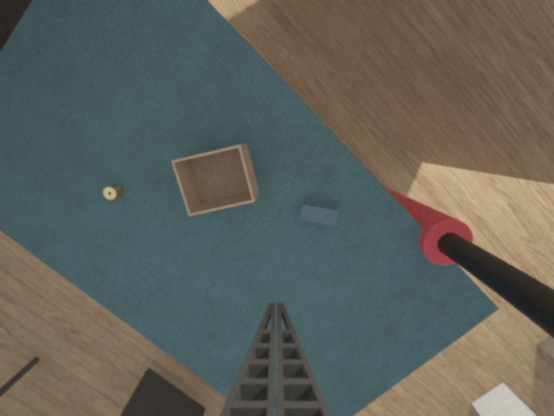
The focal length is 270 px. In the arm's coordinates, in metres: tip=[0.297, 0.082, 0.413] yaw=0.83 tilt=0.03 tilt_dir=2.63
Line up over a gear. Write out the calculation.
Gear: at (112, 191)
Going straight down, the gripper lands at: (278, 194)
Gap right in the picture: about -0.289 m
Gap up in the picture: about 0.007 m
Picture right, in the arm's axes = (cos(yaw), sin(yaw)) = (cos(0.83), sin(0.83)) = (0.675, 0.738)
Picture up, in the arm's axes = (-sin(yaw), cos(yaw)) = (-0.738, 0.675)
Move = gap right * picture right + gap up * picture up = -0.289 * (0.675, 0.738) + 0.007 * (-0.738, 0.675) = (-0.200, -0.209) m
Target = tip + move = (0.297, 0.082) + (-0.200, -0.209) = (0.097, -0.127) m
Length of the move = sqrt((-0.200)^2 + (-0.209)^2) = 0.289 m
Lined up to begin with (within 0.02 m)? 0.289 >= 0.02, so no
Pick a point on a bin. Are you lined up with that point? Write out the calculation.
Bin: at (216, 179)
Going straight down, the gripper lands at: (278, 194)
Gap right in the picture: about -0.111 m
Gap up in the picture: about 0.027 m
Picture right, in the arm's axes = (cos(yaw), sin(yaw)) = (cos(0.83), sin(0.83)) = (0.675, 0.738)
Picture up, in the arm's axes = (-sin(yaw), cos(yaw)) = (-0.738, 0.675)
Move = gap right * picture right + gap up * picture up = -0.111 * (0.675, 0.738) + 0.027 * (-0.738, 0.675) = (-0.095, -0.064) m
Target = tip + move = (0.297, 0.082) + (-0.095, -0.064) = (0.202, 0.018) m
Length of the move = sqrt((-0.095)^2 + (-0.064)^2) = 0.115 m
Lined up (within 0.02 m)? 0.115 >= 0.02, so no
